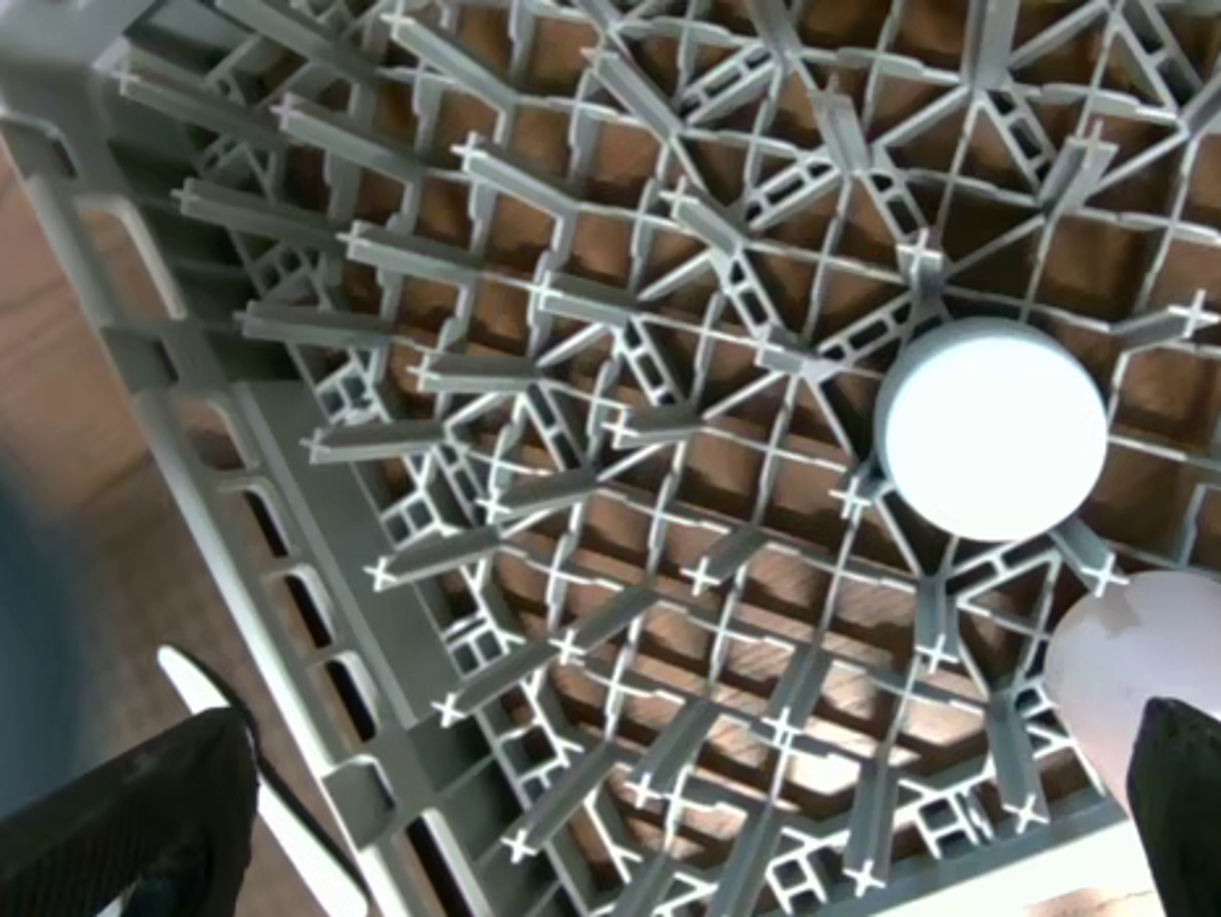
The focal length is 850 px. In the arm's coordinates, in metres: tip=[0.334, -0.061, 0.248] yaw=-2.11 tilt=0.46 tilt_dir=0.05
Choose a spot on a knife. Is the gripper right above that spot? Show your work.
Knife: pixel (326, 873)
Going straight down, the gripper lands at: (870, 529)
Offset right in the picture ≈ -0.263 m
Offset up in the picture ≈ -0.183 m
Picture right, in the arm's axes = (cos(yaw), sin(yaw)) = (cos(-2.11), sin(-2.11)) = (-0.513, -0.858)
Picture up, in the arm's axes = (-sin(yaw), cos(yaw)) = (0.858, -0.513)
Move = offset right × picture right + offset up × picture up = -0.263 × (-0.513, -0.858) + (-0.183) × (0.858, -0.513) = (-0.022, 0.320) m
Goal = tip + move = (0.334, -0.061) + (-0.022, 0.320) = (0.312, 0.259) m
Distance to move = √((-0.022)² + 0.320²) = 0.321 m
Lined up (within 0.02 m)? 0.321 ≥ 0.02, so no
